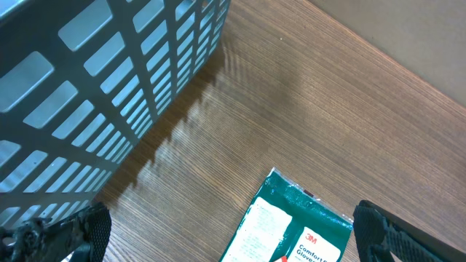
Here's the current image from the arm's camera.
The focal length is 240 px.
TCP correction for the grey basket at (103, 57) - left 0.07 meters / up 0.05 meters
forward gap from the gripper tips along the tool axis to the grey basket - 0.06 meters
